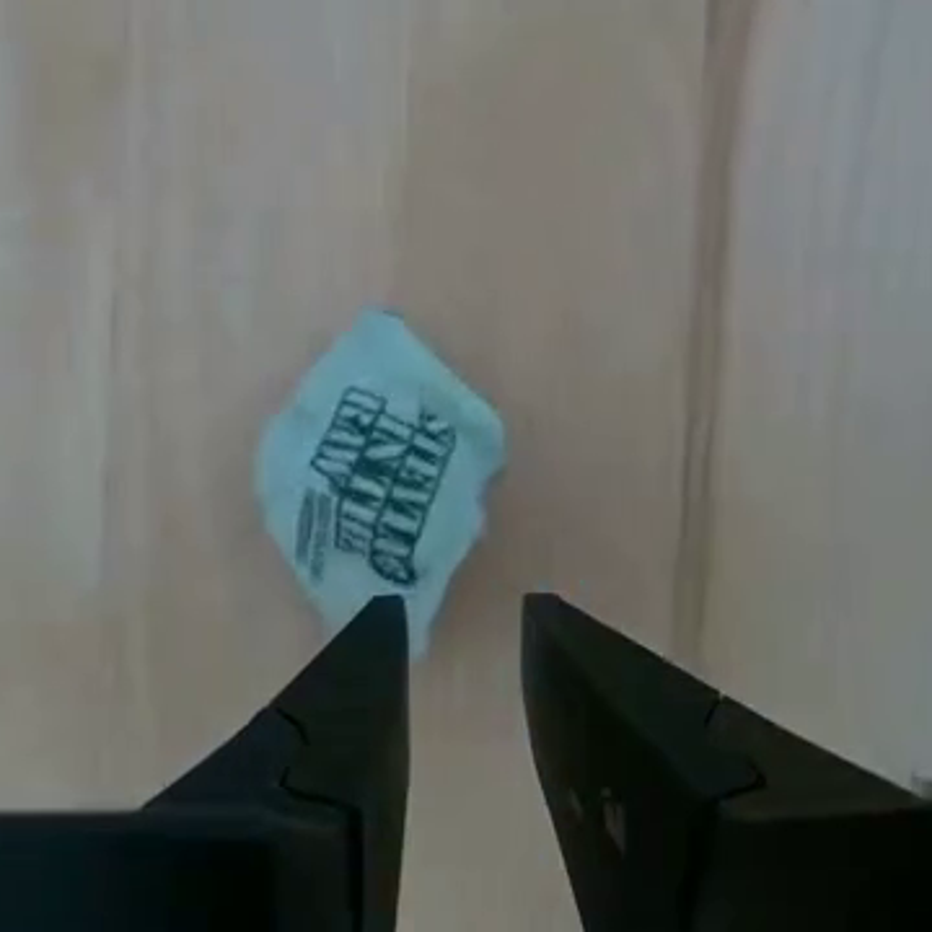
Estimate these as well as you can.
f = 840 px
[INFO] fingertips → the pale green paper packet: 3 centimeters
